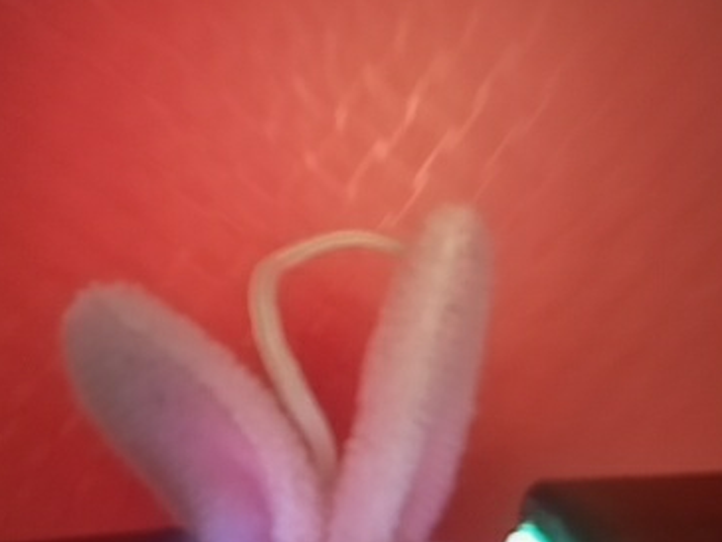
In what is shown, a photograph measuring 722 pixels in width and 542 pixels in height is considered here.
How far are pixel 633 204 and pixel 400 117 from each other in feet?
0.138

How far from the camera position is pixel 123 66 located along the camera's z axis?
0.342 feet

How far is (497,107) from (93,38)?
64 millimetres

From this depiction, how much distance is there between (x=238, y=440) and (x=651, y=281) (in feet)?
0.244

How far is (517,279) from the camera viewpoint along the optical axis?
110mm

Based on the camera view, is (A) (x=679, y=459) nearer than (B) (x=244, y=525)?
No

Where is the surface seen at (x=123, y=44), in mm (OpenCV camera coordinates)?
(-37, -35, 104)

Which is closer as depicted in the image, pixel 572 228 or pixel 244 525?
pixel 244 525

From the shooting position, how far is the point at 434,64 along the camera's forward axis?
0.108m

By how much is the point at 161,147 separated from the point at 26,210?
2.4cm

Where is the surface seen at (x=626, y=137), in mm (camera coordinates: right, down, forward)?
(44, -22, 110)

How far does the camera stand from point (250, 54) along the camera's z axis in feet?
0.346

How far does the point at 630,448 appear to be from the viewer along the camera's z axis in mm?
113

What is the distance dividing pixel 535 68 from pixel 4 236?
0.090 metres

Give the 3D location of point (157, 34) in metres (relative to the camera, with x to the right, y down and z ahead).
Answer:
(-0.032, -0.037, 0.104)

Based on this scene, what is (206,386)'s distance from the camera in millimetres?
94

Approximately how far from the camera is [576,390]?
0.112 m

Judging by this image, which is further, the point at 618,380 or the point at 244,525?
the point at 618,380

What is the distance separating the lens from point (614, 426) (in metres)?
0.113

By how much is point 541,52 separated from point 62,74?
7.6 centimetres

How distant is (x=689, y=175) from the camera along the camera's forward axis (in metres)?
0.112
